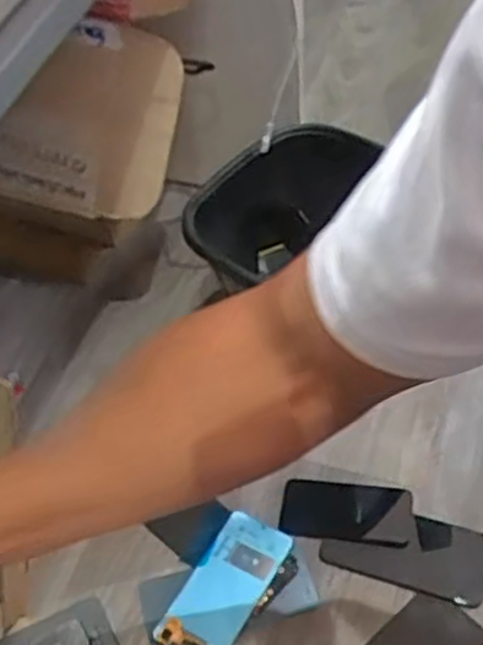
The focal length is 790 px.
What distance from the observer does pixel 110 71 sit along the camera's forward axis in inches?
33.83

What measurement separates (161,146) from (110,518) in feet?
1.71

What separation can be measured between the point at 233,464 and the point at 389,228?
16.6 centimetres

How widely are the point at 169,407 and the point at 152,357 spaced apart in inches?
1.12

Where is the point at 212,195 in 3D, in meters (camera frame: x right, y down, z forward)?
(-0.029, -0.123, 0.806)

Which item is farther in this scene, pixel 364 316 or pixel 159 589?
pixel 159 589

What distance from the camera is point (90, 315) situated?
0.97 metres

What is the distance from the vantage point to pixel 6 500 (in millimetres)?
413

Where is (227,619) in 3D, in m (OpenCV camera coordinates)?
(-0.013, 0.279, 0.715)

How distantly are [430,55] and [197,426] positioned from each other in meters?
1.11

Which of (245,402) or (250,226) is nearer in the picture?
(245,402)

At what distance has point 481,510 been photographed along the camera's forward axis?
780mm

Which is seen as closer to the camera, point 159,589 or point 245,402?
point 245,402

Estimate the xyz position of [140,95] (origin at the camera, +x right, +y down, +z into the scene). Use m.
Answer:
(-0.108, -0.238, 0.881)

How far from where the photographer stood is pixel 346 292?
329 mm

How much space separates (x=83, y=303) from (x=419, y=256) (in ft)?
2.41

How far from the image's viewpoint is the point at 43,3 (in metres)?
0.67

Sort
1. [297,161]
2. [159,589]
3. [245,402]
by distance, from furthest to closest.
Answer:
[297,161] → [159,589] → [245,402]

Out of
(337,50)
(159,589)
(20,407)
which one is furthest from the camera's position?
(337,50)

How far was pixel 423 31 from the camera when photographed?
4.482 ft

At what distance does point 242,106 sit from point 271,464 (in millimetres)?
721

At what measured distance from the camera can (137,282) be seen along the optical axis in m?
1.03

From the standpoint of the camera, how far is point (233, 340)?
40.0 cm
